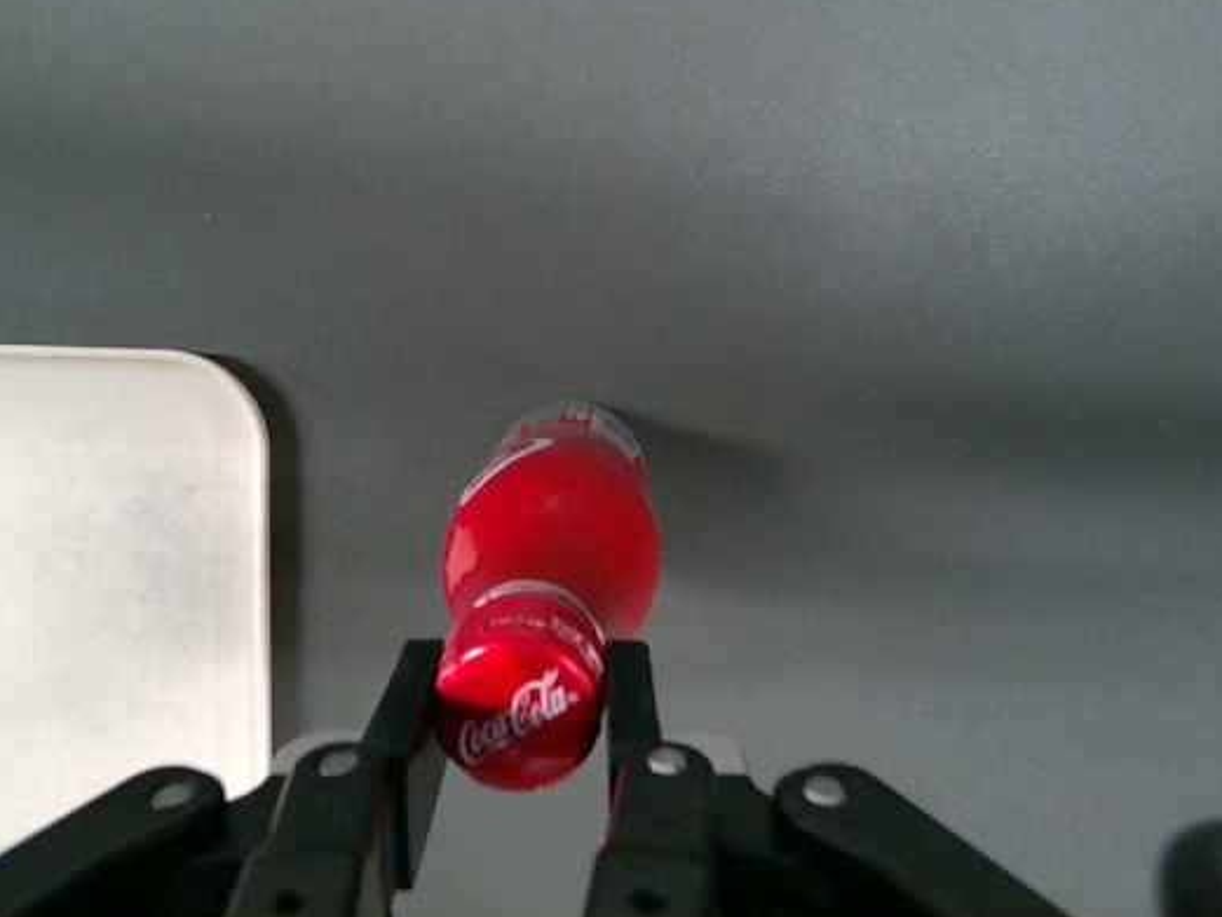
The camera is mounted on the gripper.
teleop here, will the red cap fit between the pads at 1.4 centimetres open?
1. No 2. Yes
1. No

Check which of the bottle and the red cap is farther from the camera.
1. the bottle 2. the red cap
1. the bottle

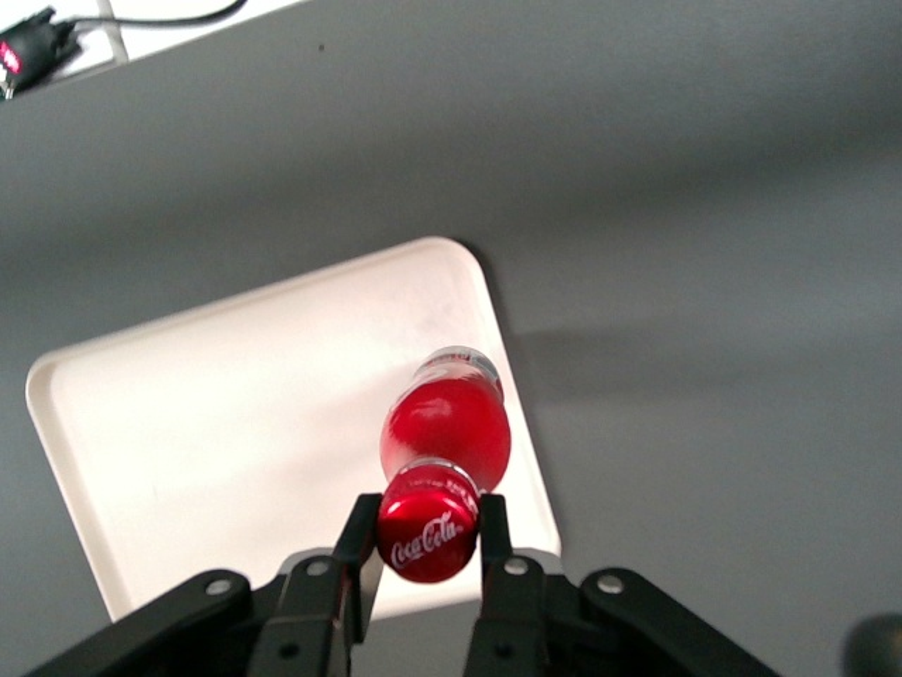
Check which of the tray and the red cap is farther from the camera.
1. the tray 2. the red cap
1. the tray

